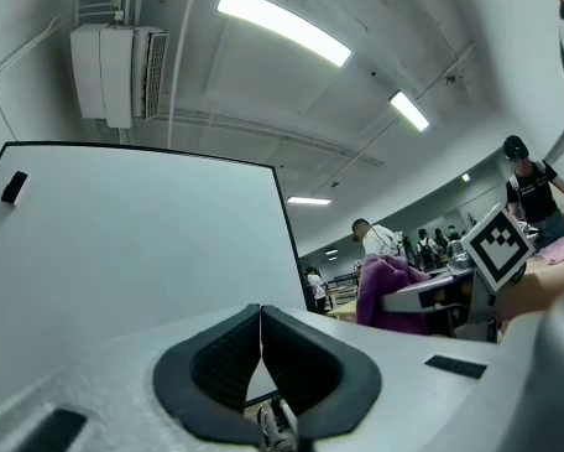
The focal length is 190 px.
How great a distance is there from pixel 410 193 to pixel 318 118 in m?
2.638

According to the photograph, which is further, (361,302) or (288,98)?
(288,98)

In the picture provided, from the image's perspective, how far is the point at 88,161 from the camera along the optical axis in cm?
41.1

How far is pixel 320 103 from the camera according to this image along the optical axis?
2441 millimetres

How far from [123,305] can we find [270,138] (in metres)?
2.957

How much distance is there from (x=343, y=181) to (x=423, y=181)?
78.96 inches

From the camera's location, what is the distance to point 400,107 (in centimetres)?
198.6

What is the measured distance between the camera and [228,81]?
70.94 inches

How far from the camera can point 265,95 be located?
2.139 metres

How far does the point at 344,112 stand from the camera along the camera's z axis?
2.666 metres

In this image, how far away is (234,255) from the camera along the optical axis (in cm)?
62.2

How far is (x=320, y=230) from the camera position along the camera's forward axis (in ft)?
19.040

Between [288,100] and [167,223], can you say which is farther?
[288,100]

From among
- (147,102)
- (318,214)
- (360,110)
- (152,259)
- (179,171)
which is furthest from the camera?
(318,214)

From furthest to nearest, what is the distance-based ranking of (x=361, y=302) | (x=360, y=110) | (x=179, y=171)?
(x=360, y=110) > (x=179, y=171) > (x=361, y=302)

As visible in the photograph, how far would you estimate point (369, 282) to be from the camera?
22.5 cm

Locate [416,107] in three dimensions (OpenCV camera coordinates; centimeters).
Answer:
(187.2, -156.2, 202.2)

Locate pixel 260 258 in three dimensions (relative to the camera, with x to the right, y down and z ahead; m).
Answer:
(-0.078, 0.118, 0.674)

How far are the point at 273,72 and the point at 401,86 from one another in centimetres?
182.2

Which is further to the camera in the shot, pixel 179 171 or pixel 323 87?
pixel 323 87

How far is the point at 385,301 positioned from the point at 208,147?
328.1cm

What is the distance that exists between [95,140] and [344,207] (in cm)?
542.6

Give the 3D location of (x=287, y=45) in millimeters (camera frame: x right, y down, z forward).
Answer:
(122, -1961, 1541)
